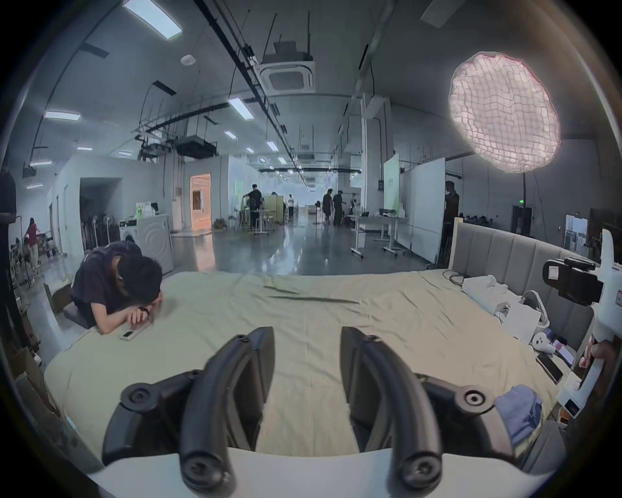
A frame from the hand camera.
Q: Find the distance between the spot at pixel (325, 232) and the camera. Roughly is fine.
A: 573 centimetres
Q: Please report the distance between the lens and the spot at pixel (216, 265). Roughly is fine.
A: 283 centimetres
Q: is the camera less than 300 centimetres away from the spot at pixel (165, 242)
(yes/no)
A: yes
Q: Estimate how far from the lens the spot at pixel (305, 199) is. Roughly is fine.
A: 714 centimetres
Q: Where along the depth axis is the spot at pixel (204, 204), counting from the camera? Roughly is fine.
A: 675 centimetres
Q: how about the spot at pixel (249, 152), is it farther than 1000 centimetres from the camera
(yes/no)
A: no
